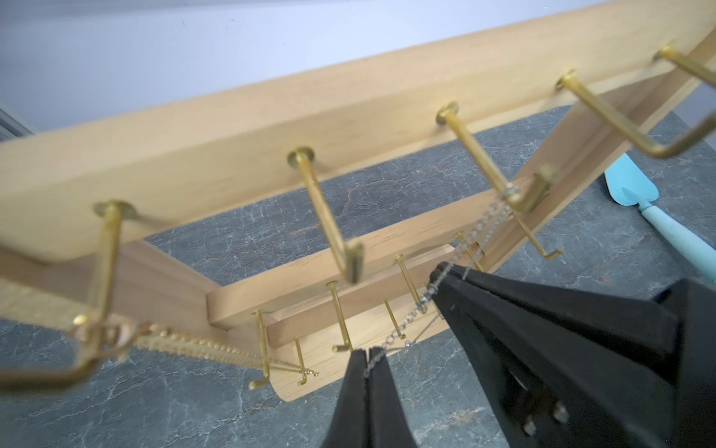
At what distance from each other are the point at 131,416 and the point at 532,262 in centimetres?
47.7

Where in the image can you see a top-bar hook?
(517,199)

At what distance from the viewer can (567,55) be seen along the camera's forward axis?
6.7 cm

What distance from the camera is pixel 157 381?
0.27 meters

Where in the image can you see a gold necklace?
(194, 343)

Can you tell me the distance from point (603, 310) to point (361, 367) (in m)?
0.08

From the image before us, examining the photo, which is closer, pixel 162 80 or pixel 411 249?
pixel 411 249

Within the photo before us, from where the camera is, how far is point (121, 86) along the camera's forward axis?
1.278ft

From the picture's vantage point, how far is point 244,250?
33.7cm

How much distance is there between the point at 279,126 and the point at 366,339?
255 mm

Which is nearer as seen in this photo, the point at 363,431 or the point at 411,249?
the point at 363,431

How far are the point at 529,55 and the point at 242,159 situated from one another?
0.07 m

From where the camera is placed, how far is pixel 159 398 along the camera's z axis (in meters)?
0.26

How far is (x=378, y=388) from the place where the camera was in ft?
0.24

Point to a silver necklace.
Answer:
(489,217)

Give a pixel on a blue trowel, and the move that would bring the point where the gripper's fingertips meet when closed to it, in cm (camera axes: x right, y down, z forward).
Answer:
[636,189], offset (40.4, -9.3, 27.3)

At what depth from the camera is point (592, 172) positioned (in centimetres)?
13.2

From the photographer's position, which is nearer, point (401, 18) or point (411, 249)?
point (411, 249)

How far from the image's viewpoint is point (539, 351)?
7.7cm

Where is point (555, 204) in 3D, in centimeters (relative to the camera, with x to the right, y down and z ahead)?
(12.1, -0.9, 15.6)

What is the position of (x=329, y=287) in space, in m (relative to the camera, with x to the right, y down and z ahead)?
(-0.017, 0.035, 0.139)
